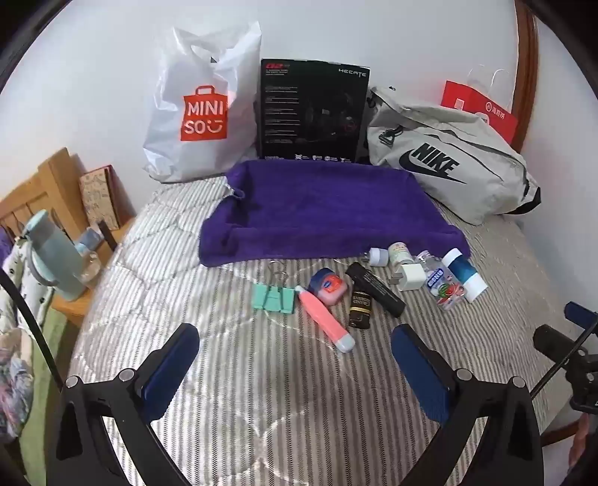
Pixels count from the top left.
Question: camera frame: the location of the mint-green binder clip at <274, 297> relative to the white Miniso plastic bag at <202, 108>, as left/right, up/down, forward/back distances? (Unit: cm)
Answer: right 13.5 cm / down 29.4 cm / back 6.9 cm

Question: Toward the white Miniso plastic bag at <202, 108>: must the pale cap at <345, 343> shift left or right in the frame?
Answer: left

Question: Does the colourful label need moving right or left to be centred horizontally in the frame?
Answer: left

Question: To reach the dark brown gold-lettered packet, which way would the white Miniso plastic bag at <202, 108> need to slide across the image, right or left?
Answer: right

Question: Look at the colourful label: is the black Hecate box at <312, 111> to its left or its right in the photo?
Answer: left

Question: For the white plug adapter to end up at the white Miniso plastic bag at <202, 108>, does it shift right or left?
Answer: left

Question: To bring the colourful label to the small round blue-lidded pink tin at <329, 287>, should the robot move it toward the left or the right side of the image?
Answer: left

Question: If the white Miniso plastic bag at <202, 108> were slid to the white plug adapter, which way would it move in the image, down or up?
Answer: down

